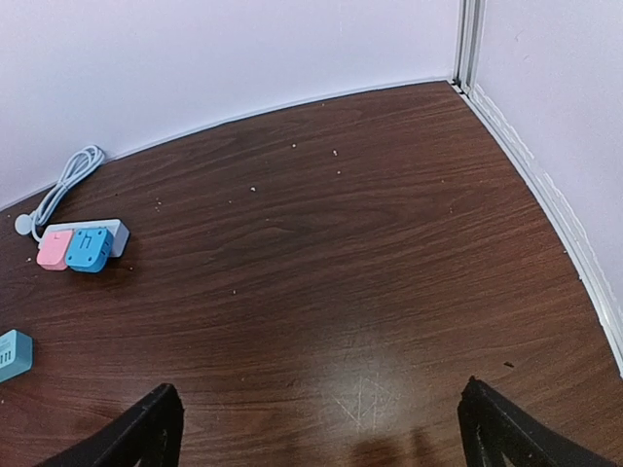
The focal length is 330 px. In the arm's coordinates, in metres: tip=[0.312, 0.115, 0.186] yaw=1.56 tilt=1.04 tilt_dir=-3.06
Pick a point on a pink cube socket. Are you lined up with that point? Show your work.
Pink cube socket: at (51, 258)
Going straight down, the gripper lands at: (359, 425)
Offset right in the image ≈ -0.377 m
Offset up in the image ≈ 0.162 m
Image right, in the arm's axes = (cos(yaw), sin(yaw)) = (cos(1.56), sin(1.56)) = (0.011, 1.000)
Image up, in the arm's axes = (-sin(yaw), cos(yaw)) = (-1.000, 0.011)
Move = offset right × image right + offset up × image up = -0.377 × (0.011, 1.000) + 0.162 × (-1.000, 0.011) = (-0.166, -0.375) m
Goal = tip + move = (0.312, 0.115) + (-0.166, -0.375) = (0.146, -0.260) m
Distance to move = √((-0.166)² + (-0.375)²) = 0.410 m
Lined up (within 0.02 m)? 0.410 ≥ 0.02, so no
